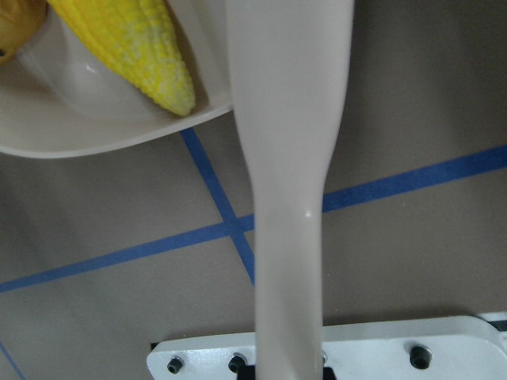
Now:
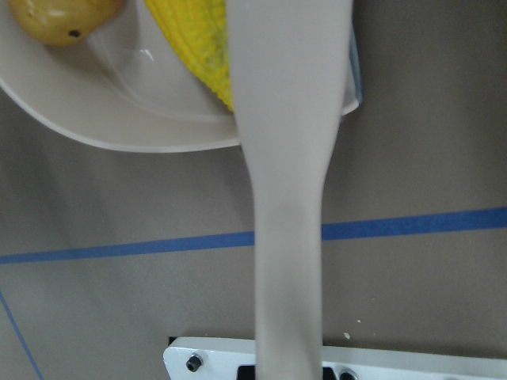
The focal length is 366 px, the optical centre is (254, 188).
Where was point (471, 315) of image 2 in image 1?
[421, 277]
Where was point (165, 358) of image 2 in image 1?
[148, 364]
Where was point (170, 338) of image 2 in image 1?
[152, 344]
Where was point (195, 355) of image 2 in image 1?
[175, 357]
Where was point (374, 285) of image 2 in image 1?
[328, 261]
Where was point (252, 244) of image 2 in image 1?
[211, 238]
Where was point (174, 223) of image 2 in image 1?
[137, 229]
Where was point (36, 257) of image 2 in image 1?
[16, 284]
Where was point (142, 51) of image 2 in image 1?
[77, 64]
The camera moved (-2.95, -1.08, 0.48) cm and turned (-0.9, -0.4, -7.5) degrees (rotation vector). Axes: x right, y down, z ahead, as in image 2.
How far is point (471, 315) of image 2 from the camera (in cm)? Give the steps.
Match in image 1: (421, 277)
Lens distortion: small
With the camera's turn undone = (421, 277) rotated by (0.9, 0.4, 7.5) degrees = (411, 292)
Disparity in x = 411 − 471 = -60 px
Pixels from centre = 411 − 254 = 157 px
Depth = (focal length × move right − pixels from centre × move ahead) ÷ disparity = (366 × (-2.95) − 157 × 0.48) ÷ (-60) = (-1079.7 − 75.36) ÷ (-60) = -1155.06 ÷ (-60) = 19.3 cm
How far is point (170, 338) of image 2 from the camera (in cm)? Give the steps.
Match in image 1: (152, 344)
Lens distortion: small
With the camera's turn undone = (152, 344) rotated by (0.9, 0.4, 7.5) degrees = (136, 323)
Disparity in x = 136 − 170 = -34 px
Pixels from centre = 136 − 254 = -118 px
Depth = (focal length × move right − pixels from centre × move ahead) ÷ disparity = (366 × (-2.95) − (-118) × 0.48) ÷ (-34) = (-1079.7 − (-56.64)) ÷ (-34) = -1023.06 ÷ (-34) = 30.1 cm
